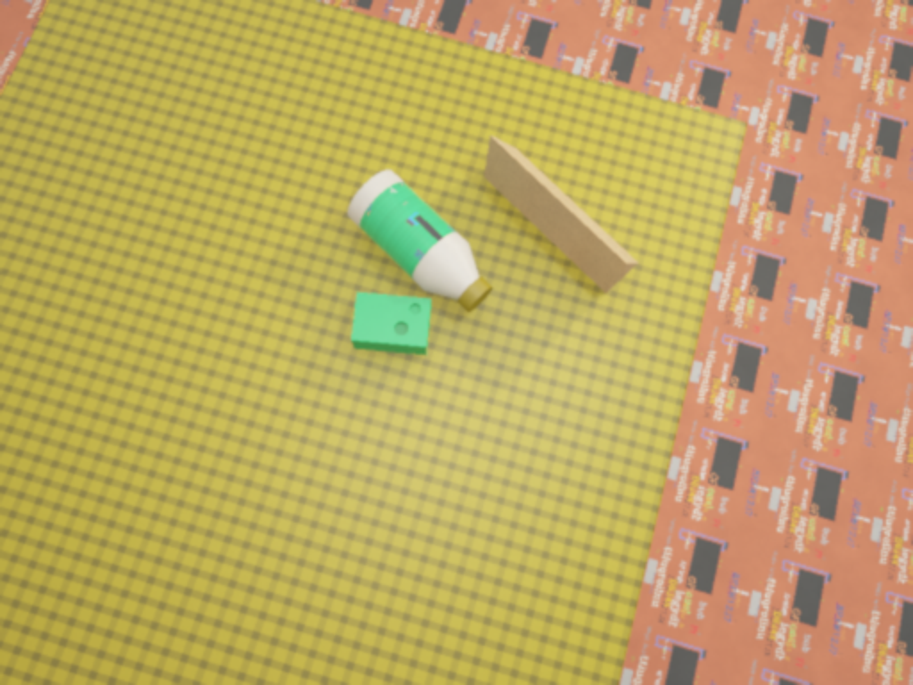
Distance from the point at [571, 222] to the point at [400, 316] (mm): 164
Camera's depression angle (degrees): 75
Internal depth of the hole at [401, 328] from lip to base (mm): 6
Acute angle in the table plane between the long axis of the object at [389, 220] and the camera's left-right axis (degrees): 45
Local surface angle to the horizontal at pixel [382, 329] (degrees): 0
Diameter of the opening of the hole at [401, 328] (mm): 12
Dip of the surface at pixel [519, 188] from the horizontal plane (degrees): 90
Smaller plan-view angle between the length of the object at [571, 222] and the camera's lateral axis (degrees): 46
